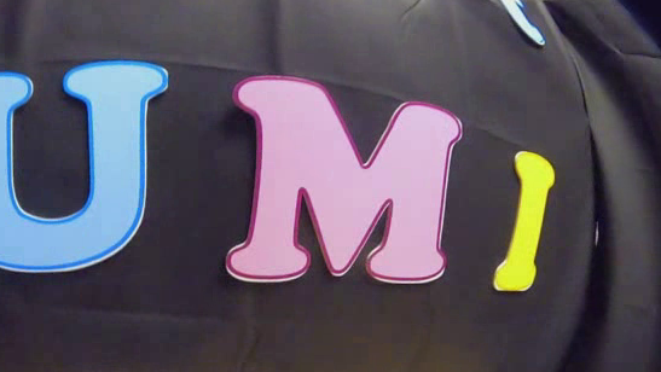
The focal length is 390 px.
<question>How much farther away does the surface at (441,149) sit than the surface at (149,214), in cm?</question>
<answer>15.7 cm</answer>
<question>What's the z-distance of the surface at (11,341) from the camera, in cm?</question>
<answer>37.2 cm</answer>
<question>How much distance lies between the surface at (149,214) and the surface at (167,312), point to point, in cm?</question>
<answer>16.2 cm</answer>
